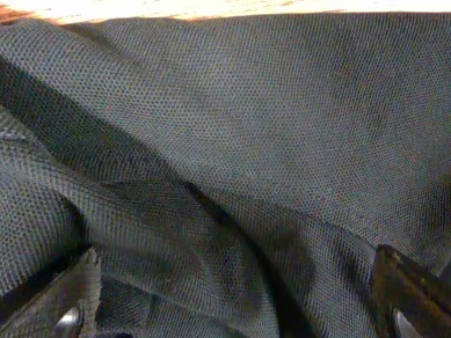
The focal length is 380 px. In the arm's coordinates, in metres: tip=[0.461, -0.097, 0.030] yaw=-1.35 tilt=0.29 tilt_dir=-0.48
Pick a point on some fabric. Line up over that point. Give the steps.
Fabric: pixel (234, 148)
Spot straight below the gripper: (219, 210)
Error right in the picture ≈ 0.005 m
Error up in the picture ≈ 0.021 m
Picture right, in the arm's axes = (cos(yaw), sin(yaw)) = (cos(-1.35), sin(-1.35)) = (0.219, -0.976)
Picture up, in the arm's axes = (-sin(yaw), cos(yaw)) = (0.976, 0.219)
Move = error right · picture right + error up · picture up = 0.005 · (0.219, -0.976) + 0.021 · (0.976, 0.219) = (0.022, 0.000) m
Goal = tip + move = (0.461, -0.097) + (0.022, 0.000) = (0.483, -0.097) m
Length of the move = √(0.022² + 0.000²) = 0.022 m
Lined up before moving (within 0.02 m)? 0.022 ≥ 0.02, so no
